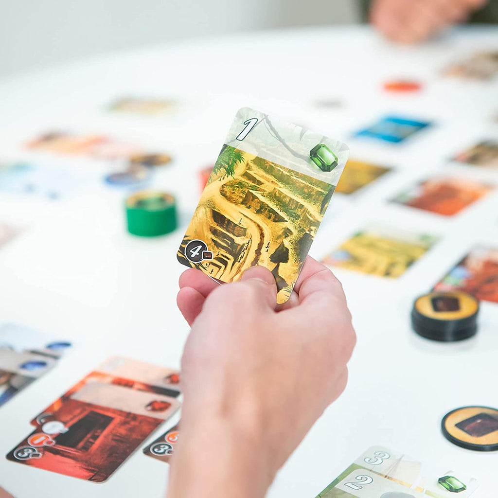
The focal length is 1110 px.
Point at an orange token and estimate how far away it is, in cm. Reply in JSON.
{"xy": [401, 85], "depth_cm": 116.2}
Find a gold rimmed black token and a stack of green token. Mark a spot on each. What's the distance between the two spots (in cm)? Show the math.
Gold rimmed black token: pixel (445, 315), depth ~ 71.8 cm
Stack of green token: pixel (151, 213), depth ~ 84.6 cm
Offset across the image ~ 21.4 cm
Depth offset = 84.6 - 71.8 = 12.8 cm
Straight-line distance = sqrt(offset across the image**2 + depth offset**2) = sqrt(21.4**2 + 12.8**2) = 24.9 cm
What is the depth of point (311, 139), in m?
0.657
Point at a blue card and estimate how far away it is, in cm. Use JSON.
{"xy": [393, 129], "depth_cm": 104.9}
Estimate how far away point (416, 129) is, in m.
1.048
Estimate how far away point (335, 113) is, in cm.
110.1
